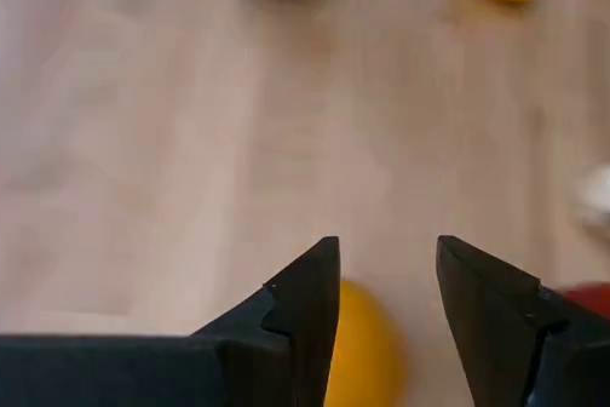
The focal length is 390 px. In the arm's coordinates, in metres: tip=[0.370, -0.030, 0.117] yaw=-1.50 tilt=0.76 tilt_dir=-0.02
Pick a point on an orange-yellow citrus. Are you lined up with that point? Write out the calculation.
Orange-yellow citrus: at (362, 349)
Where the gripper would land if lowered vertically: (361, 301)
Error right in the image ≈ 0.000 m
Error up in the image ≈ -0.020 m
Image right, in the arm's axes = (cos(yaw), sin(yaw)) = (cos(-1.50), sin(-1.50)) = (0.071, -0.997)
Image up, in the arm's axes = (-sin(yaw), cos(yaw)) = (0.997, 0.071)
Move = error right * image right + error up * image up = 0.000 * (0.071, -0.997) + (-0.020) * (0.997, 0.071) = (-0.020, -0.001) m
Target = tip + move = (0.370, -0.030) + (-0.020, -0.001) = (0.350, -0.031) m
Distance to move = sqrt((-0.020)^2 + (-0.001)^2) = 0.02002 m
Lined up (within 0.02 m)? 0.02002 >= 0.02, so no
